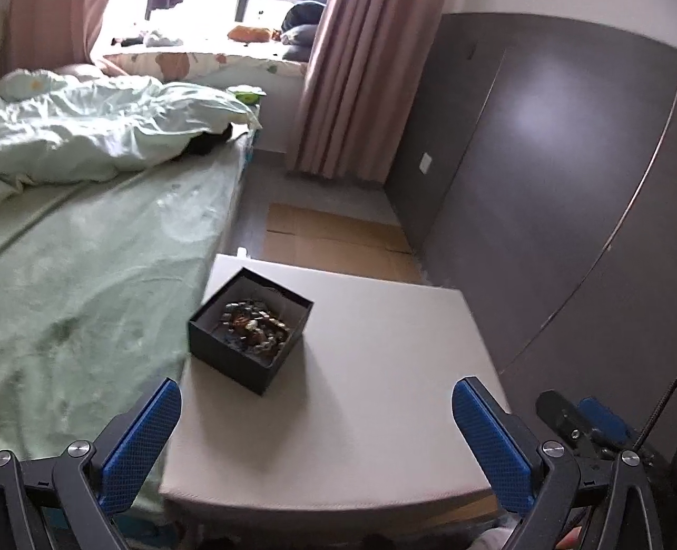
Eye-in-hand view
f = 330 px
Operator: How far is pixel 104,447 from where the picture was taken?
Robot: 60 mm
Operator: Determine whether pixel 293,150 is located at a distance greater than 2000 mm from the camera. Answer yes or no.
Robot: no
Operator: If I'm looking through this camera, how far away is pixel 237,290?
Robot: 396 mm
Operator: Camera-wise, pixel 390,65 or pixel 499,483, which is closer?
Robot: pixel 499,483
